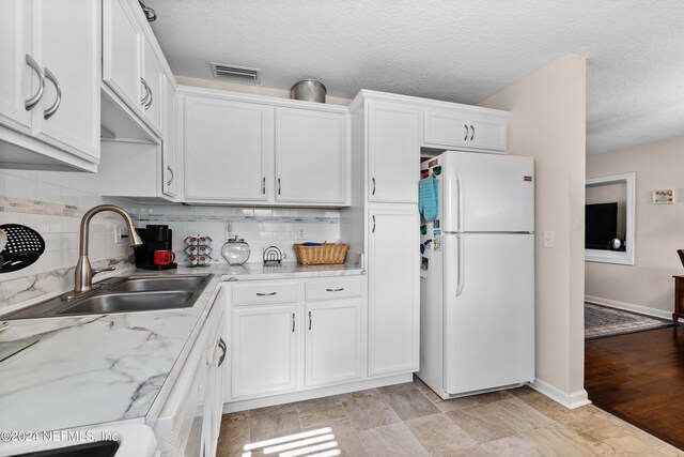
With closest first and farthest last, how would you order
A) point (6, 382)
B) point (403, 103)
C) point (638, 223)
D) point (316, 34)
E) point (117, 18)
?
1. point (6, 382)
2. point (117, 18)
3. point (316, 34)
4. point (403, 103)
5. point (638, 223)

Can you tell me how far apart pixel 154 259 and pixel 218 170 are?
766mm

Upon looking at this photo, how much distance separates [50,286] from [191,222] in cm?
125

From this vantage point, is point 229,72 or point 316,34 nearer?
point 316,34

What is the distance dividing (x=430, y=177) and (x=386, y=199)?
0.38 metres

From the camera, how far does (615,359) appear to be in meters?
2.92

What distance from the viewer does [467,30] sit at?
1.99 m

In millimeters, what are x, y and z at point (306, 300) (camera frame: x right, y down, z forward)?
(-253, 506, 2221)

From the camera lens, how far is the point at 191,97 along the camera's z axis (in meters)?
2.27

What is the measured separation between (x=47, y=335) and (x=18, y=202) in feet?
2.13

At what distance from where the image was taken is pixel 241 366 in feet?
6.86

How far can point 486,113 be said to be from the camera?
2.68 metres

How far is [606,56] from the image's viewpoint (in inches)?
90.0

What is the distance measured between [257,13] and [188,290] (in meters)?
1.64

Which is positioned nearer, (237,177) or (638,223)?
(237,177)

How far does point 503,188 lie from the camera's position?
2312 mm

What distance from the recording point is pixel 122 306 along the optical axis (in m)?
1.50

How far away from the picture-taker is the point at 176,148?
2.24 meters

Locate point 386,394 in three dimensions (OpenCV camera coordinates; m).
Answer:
(0.33, 1.23, 2.34)

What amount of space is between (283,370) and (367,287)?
82 cm

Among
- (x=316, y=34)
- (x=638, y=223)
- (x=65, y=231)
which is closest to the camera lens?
(x=65, y=231)

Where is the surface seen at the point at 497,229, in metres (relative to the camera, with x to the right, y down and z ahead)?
(1.14, 0.01, 2.30)

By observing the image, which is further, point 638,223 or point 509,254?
point 638,223
